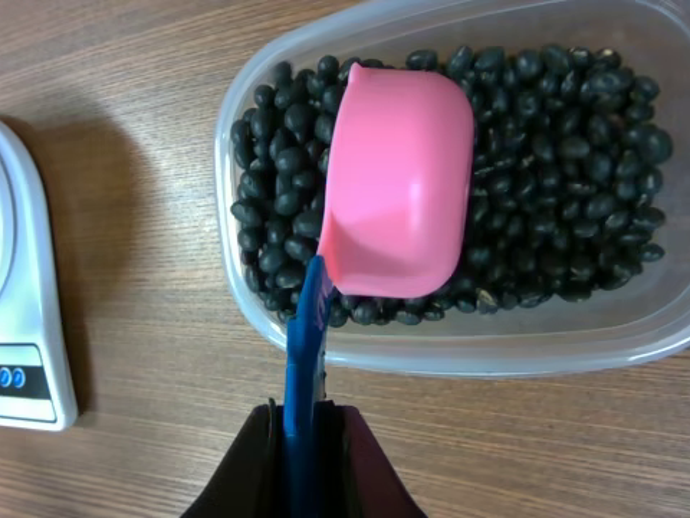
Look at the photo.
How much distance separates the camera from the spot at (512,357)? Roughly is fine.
6 in.
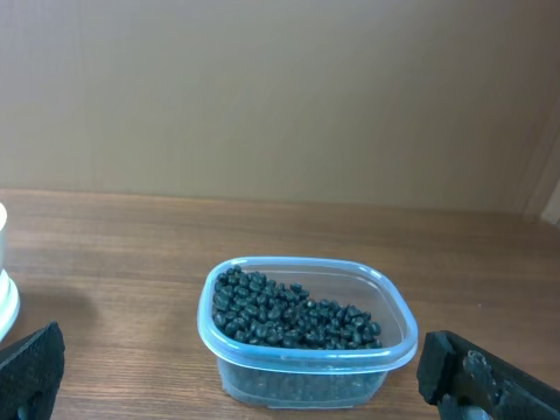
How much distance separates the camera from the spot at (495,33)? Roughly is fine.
22 in.
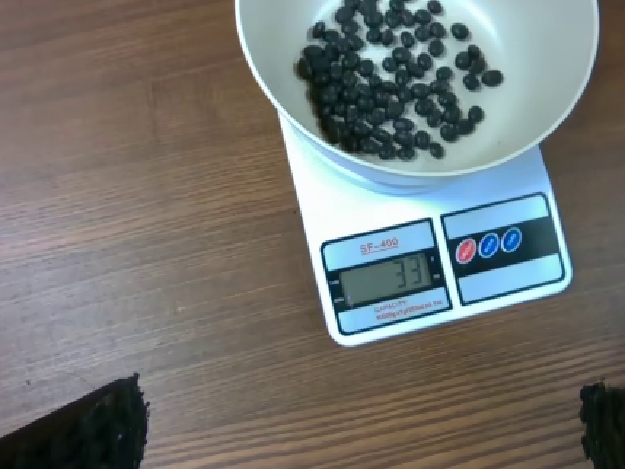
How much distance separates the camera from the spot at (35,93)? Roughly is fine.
13 in.
